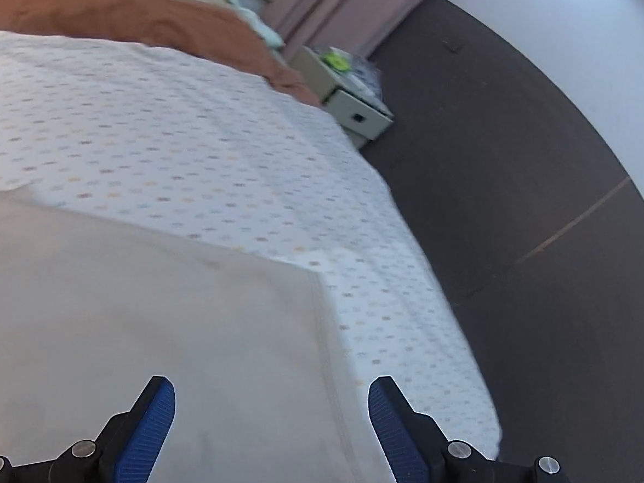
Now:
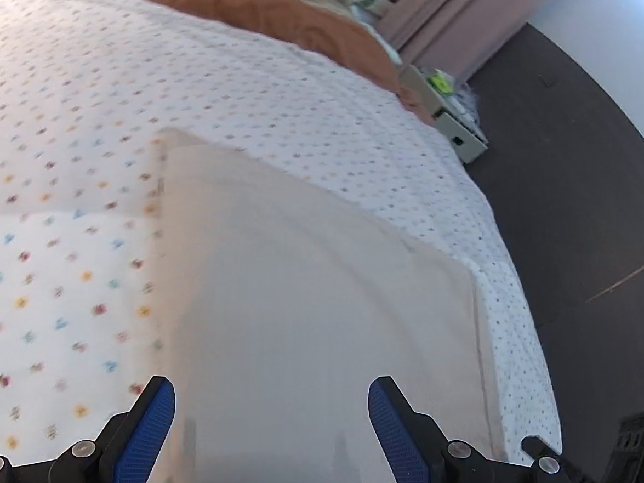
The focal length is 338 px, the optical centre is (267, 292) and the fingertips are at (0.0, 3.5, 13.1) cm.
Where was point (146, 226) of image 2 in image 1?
out of view
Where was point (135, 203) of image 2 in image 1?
out of view
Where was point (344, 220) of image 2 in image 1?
[117, 245]
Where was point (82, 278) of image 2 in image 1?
out of view
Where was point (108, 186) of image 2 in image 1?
out of view
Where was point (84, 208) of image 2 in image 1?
out of view
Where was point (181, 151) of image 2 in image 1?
out of view
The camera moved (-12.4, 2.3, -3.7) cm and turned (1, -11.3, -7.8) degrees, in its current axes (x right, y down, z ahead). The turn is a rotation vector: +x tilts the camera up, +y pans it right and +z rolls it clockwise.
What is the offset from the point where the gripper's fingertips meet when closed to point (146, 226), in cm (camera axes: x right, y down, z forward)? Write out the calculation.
Same point in image 1: out of view, so can't triangulate
Depth by eye ≈ 24.2 cm
Right of the camera ≈ -9.3 cm
Down from the camera ≈ -5.0 cm
Offset = (right, down, depth) − fingertips = (-9.3, -5.0, 24.2) − (0.0, 3.5, 13.1) = (-9.3, -8.5, 11.1) cm
If I closed now, would that point be between the fingertips? no
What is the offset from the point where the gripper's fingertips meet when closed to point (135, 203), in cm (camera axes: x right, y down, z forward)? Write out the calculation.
Same point in image 1: out of view, so can't triangulate
Depth by eye ≈ 24.7 cm
Right of the camera ≈ -10.5 cm
Down from the camera ≈ -7.1 cm
Offset = (right, down, depth) − fingertips = (-10.5, -7.1, 24.7) − (0.0, 3.5, 13.1) = (-10.5, -10.6, 11.6) cm
If I closed now, would that point be between the fingertips? no
